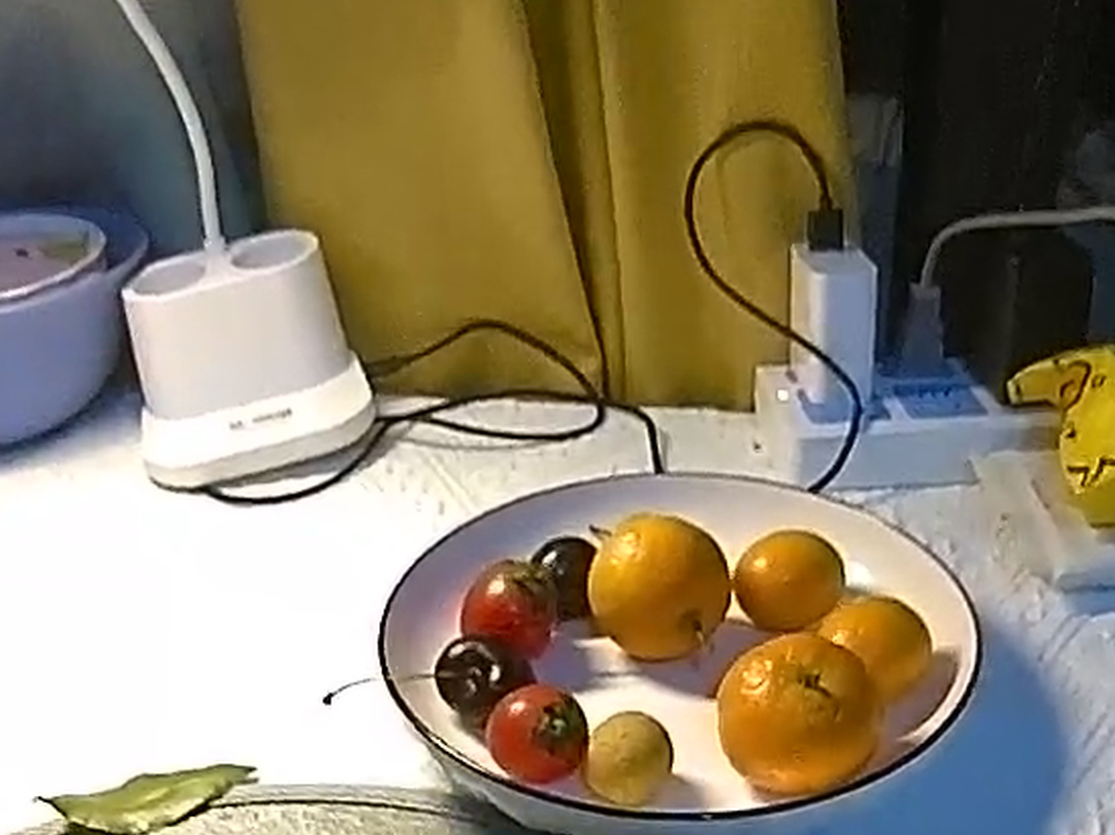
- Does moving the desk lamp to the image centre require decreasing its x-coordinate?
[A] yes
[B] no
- B
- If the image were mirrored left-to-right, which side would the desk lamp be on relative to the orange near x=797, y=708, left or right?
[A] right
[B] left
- A
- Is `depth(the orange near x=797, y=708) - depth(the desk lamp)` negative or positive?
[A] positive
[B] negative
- B
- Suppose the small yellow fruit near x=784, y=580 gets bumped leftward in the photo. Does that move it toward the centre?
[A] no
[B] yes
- B
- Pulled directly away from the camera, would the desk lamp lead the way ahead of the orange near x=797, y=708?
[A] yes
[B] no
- A
